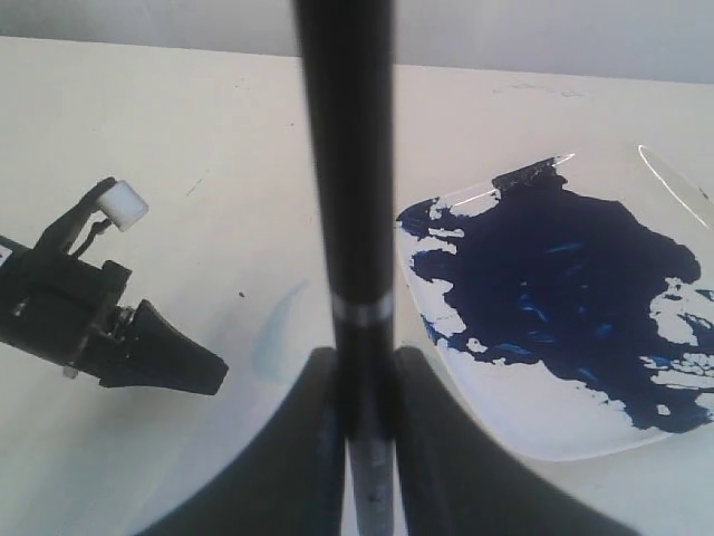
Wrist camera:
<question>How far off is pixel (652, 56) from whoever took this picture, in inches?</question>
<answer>Around 23.8 inches.</answer>
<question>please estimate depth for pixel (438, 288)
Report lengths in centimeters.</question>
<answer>Somewhere near 42.4 centimeters.</answer>
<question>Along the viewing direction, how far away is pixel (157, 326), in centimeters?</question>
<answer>About 35.9 centimeters from the camera.</answer>
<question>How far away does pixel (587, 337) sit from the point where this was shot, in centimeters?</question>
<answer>The camera is 37.3 centimeters from pixel (587, 337).</answer>
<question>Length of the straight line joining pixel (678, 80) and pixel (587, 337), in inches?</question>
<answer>Estimated: 15.4 inches.</answer>
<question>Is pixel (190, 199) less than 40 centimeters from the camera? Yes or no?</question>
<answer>No.</answer>
